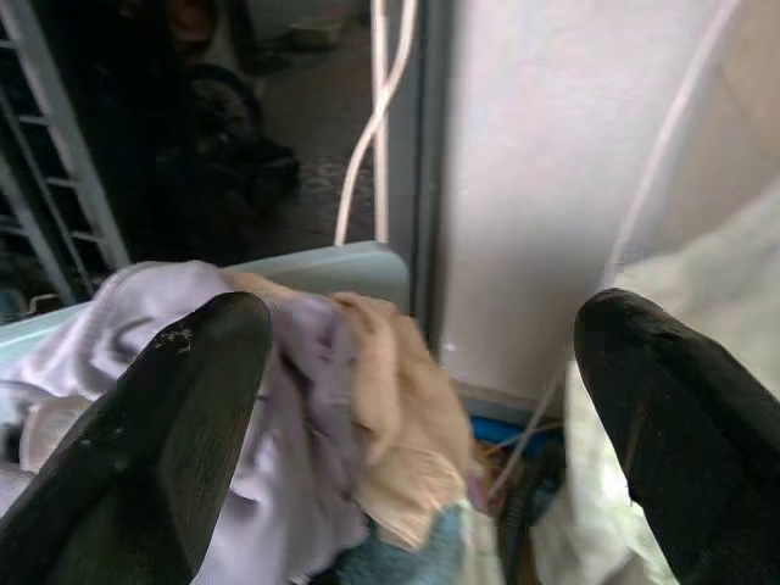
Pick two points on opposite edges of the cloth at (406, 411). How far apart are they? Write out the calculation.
Real span ≈ 16.6 cm
Edge pixels: (394, 306), (423, 544)
Span in pixels = √((423 − 394)² + (544 − 306)²) = 240 px
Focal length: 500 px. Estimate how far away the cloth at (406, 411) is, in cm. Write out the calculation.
Depth = focal length × real span / span in pixels = 500 × 16.6 / 240 = 34.6 cm
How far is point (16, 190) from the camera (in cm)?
100.7
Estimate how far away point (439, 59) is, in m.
0.674
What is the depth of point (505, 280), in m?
0.886
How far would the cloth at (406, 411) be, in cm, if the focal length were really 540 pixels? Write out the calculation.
Depth = focal length × real span / span in pixels = 540 × 16.6 / 240 = 37.4 cm
